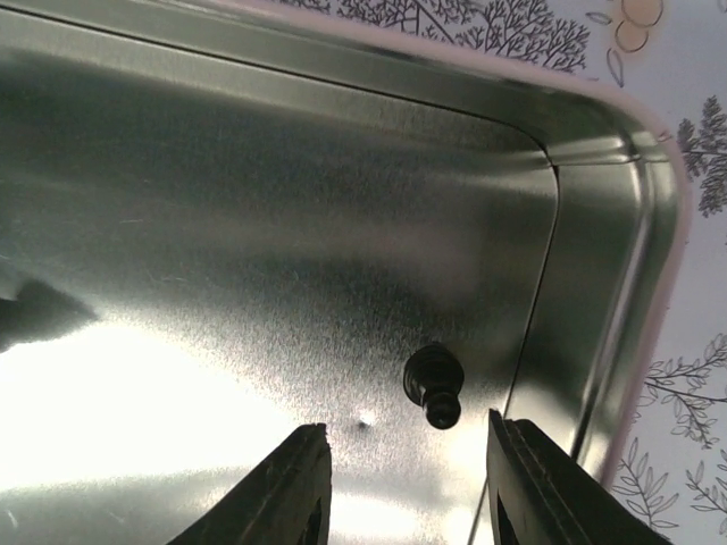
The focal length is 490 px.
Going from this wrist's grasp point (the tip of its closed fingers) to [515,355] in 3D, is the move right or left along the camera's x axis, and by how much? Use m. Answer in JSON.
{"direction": "right", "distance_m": 0.031}

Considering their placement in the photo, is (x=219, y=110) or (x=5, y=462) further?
(x=5, y=462)

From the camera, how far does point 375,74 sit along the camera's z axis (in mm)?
114

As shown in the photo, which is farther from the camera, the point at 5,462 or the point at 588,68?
the point at 5,462

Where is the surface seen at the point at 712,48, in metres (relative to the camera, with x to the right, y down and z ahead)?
(0.088, -0.057, 0.114)

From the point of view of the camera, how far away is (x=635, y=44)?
0.115 meters

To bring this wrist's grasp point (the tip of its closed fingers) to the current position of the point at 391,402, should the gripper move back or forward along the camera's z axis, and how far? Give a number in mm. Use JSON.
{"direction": "forward", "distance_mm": 40}

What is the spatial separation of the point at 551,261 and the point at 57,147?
12.6 centimetres

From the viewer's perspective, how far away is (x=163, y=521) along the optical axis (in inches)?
5.68

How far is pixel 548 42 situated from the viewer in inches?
4.57

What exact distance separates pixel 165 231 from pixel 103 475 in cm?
7.2

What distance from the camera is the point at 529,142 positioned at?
11.9 centimetres

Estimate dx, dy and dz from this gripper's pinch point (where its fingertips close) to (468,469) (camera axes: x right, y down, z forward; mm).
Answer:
(19, 22, 44)

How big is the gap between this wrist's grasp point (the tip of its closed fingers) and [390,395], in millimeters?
40

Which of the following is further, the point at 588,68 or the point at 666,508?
the point at 666,508

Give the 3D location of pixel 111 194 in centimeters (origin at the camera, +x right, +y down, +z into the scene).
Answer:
(-6.1, -1.9, 12.6)

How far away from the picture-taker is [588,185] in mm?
114

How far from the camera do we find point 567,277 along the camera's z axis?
12.0 centimetres

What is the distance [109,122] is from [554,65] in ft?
0.358

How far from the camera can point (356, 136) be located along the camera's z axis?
0.120 meters

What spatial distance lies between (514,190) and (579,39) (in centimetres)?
4.0

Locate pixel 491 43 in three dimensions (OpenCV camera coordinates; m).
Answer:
(0.031, -0.056, 0.117)

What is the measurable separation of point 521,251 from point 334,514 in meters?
0.093

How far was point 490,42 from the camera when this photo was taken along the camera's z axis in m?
0.117

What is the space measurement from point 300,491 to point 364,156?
0.257 feet
